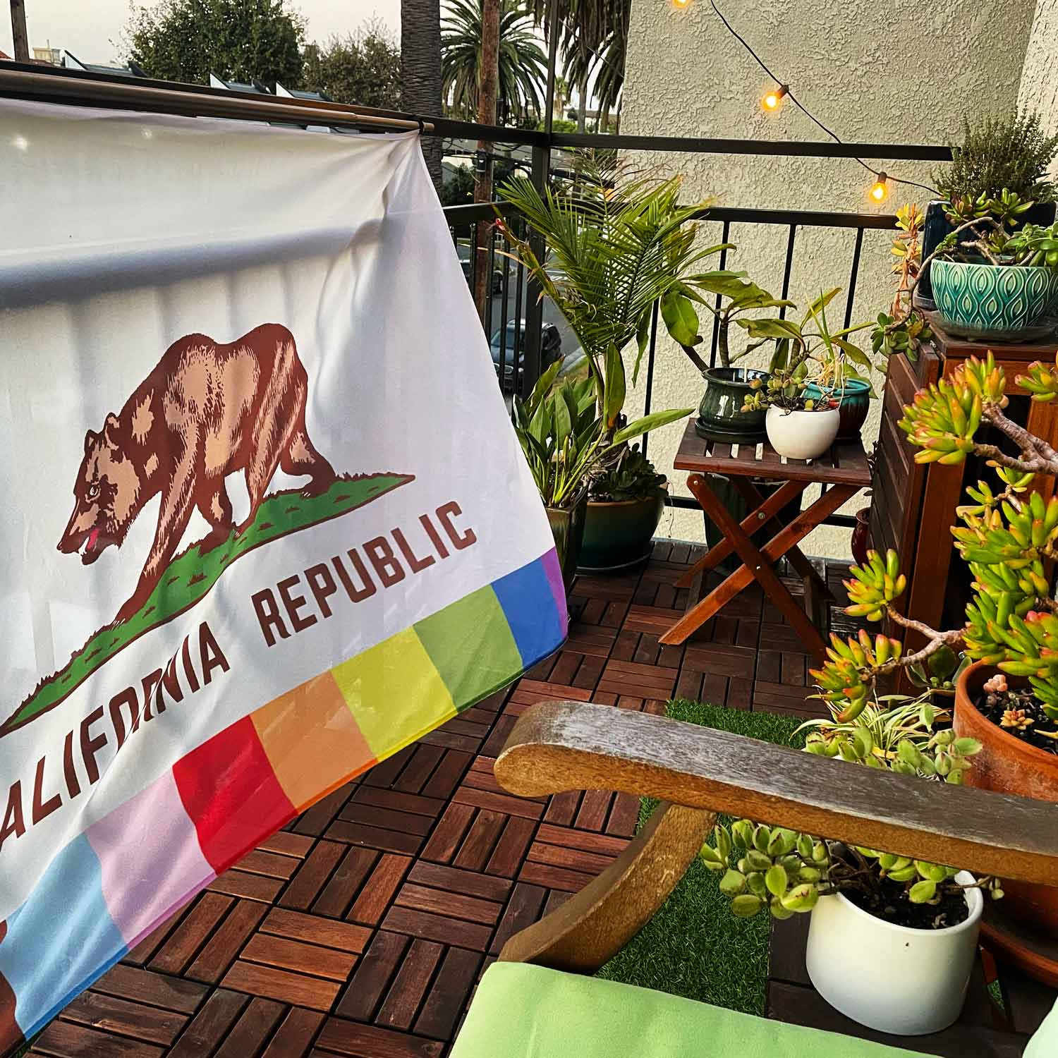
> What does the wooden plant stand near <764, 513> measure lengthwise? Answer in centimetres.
41 centimetres.
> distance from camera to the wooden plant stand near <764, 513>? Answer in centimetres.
313 centimetres.
